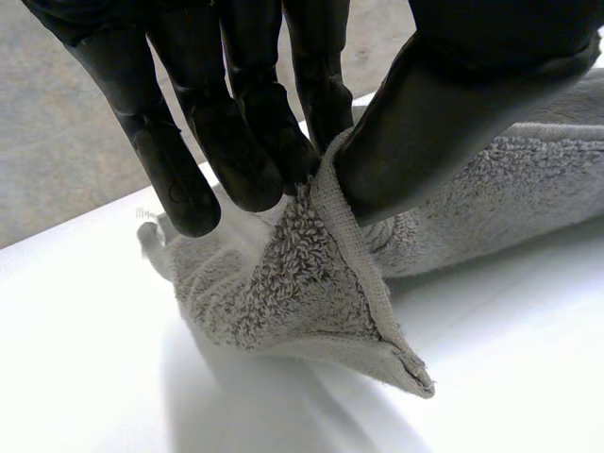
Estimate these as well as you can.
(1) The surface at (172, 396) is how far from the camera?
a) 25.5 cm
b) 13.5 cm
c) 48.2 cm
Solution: a)
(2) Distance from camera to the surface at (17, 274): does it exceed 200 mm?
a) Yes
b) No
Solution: a)
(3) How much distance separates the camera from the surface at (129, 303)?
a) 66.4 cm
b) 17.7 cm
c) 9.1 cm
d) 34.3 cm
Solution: d)
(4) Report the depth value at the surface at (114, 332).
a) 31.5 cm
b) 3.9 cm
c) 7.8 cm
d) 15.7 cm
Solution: a)
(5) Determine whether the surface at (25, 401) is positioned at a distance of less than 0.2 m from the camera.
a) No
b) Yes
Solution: a)
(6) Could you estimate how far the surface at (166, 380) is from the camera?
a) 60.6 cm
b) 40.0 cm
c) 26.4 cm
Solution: c)
